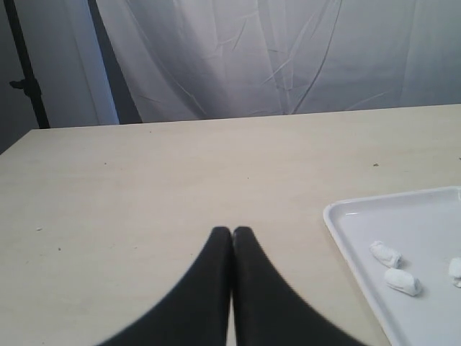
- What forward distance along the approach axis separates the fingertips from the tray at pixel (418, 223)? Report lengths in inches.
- ~9.4in
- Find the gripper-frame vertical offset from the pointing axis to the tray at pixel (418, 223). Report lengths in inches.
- down 5.2in
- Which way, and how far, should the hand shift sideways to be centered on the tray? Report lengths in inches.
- right 8.0in
